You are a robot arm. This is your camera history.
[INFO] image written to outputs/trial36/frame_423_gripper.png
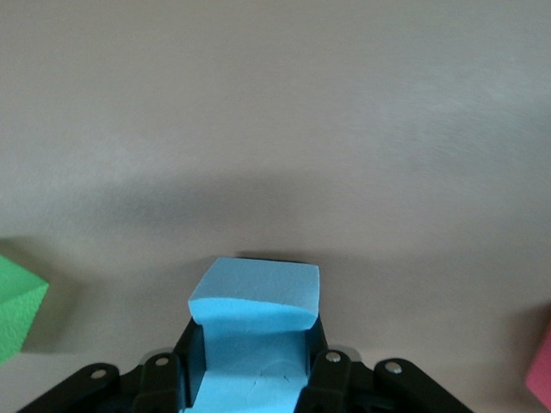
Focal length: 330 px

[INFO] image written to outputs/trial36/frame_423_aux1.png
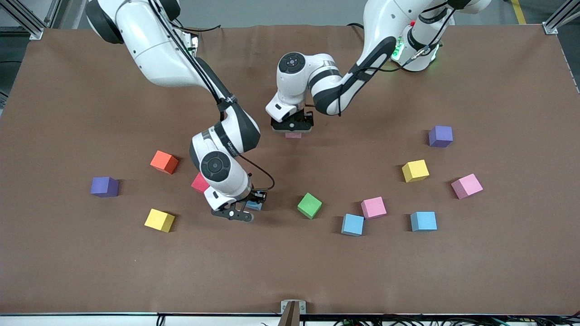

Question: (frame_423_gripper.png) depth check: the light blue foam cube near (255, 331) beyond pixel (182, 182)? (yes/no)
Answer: No

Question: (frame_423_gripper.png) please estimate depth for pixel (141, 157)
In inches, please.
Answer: 8.1 inches

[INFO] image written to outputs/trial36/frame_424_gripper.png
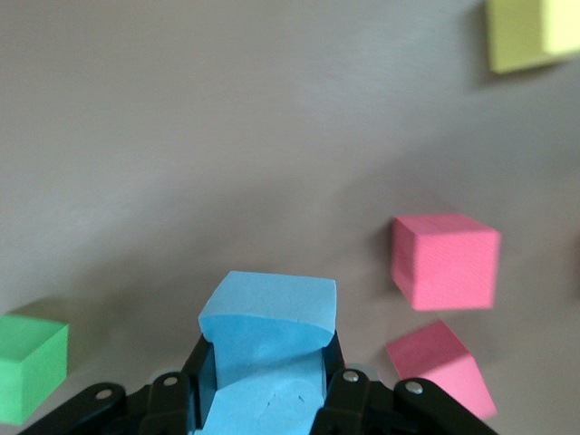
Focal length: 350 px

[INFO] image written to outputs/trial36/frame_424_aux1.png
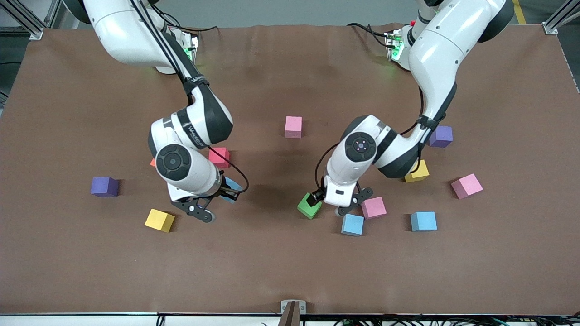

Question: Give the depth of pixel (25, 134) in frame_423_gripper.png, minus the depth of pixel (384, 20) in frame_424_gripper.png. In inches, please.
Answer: -2.6 inches

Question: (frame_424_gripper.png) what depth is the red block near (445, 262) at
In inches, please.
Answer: 10.3 inches

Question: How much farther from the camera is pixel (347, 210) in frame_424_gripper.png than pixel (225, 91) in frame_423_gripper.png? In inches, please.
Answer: 4.5 inches

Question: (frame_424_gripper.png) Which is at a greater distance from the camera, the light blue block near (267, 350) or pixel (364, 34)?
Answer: Pixel (364, 34)

